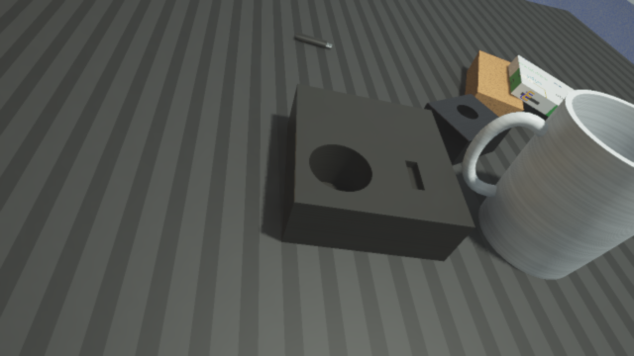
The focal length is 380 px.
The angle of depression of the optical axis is 45°.
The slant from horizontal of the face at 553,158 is 89°.
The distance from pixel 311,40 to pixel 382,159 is 24.7 cm.
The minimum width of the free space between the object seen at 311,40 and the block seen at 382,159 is 15.8 cm.
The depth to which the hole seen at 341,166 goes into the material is 4.1 cm.
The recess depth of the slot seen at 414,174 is 0.7 cm.
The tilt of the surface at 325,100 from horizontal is 0°.
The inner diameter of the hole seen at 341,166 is 4.6 cm.
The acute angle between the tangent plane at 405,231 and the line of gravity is 0°.
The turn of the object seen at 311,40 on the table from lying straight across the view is 7°.
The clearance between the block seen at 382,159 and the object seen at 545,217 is 1.1 cm.
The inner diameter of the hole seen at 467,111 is 2.3 cm.
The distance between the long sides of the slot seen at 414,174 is 1.0 cm.
